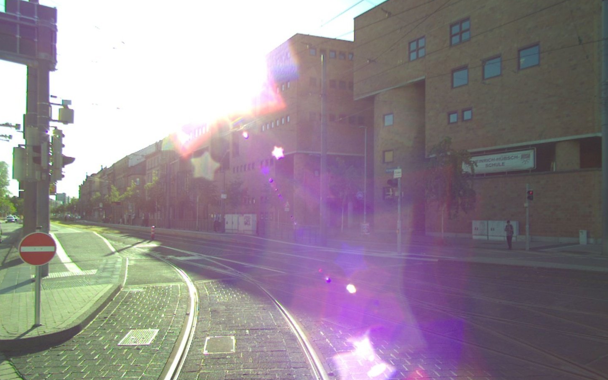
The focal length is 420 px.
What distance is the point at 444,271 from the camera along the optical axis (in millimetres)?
11532

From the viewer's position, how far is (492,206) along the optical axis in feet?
102

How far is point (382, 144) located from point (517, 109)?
12246mm

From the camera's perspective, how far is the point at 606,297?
7920 mm

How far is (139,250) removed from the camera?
58.8ft

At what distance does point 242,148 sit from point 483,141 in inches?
1313

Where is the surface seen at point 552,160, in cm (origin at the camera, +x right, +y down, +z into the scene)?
(1911, -219, 3336)

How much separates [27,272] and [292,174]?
40768 mm

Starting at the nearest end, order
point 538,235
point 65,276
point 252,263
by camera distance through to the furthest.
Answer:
point 65,276 → point 252,263 → point 538,235

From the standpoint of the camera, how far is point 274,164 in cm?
4975

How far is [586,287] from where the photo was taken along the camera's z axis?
9090 mm

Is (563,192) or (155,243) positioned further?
(563,192)

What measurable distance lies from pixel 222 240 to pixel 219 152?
44.3 m

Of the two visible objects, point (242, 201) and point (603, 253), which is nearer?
point (603, 253)

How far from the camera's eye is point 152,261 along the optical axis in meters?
13.3

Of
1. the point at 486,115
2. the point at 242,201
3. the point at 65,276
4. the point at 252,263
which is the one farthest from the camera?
the point at 242,201

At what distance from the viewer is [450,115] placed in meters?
34.5

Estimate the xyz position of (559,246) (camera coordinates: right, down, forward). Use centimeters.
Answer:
(1432, 311, 2412)

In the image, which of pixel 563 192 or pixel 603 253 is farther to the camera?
pixel 563 192

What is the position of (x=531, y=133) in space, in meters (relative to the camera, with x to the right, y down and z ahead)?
(15.27, -3.67, 29.09)

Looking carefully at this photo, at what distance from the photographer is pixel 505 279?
10.1 m

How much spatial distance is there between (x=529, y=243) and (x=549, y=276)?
13766mm

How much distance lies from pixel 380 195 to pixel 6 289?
34128 millimetres
